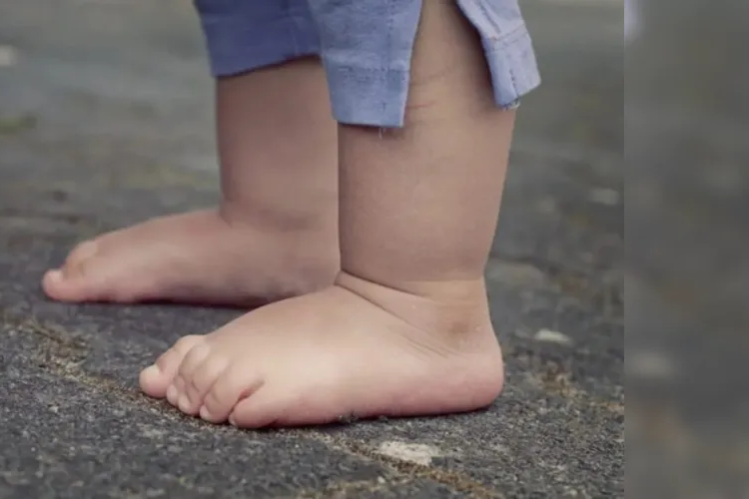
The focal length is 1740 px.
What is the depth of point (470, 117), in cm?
59.4
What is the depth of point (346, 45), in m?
0.598
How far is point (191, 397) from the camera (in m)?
0.589
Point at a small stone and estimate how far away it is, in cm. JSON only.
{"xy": [410, 452], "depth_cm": 56.8}
